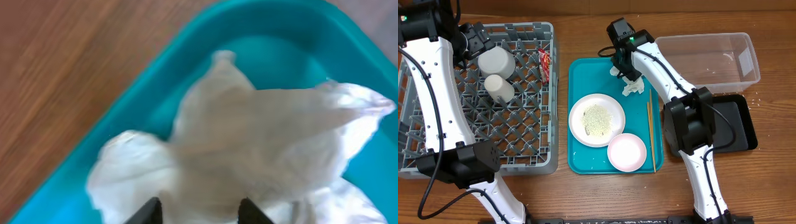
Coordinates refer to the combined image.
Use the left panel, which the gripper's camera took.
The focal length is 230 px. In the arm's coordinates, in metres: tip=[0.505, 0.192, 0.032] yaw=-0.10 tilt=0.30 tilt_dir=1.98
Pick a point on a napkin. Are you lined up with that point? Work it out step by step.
Napkin: pixel (258, 142)
Spot straight below the gripper: (202, 199)
Gap right in the image: about 0.024 m
Gap up in the image: about 0.028 m
Image right, in the arm's axes = (cos(yaw), sin(yaw)) = (cos(-0.10), sin(-0.10)) = (0.995, -0.100)
Image up, in the arm's axes = (-sin(yaw), cos(yaw)) = (0.100, 0.995)
Move = gap right * image right + gap up * image up = 0.024 * (0.995, -0.100) + 0.028 * (0.100, 0.995) = (0.027, 0.025) m
New position = tip + move = (0.505, 0.192) + (0.027, 0.025) = (0.532, 0.217) m
Length of the move = sqrt(0.027^2 + 0.025^2) = 0.037 m
Lined up (within 0.02 m)? 0.037 >= 0.02, so no
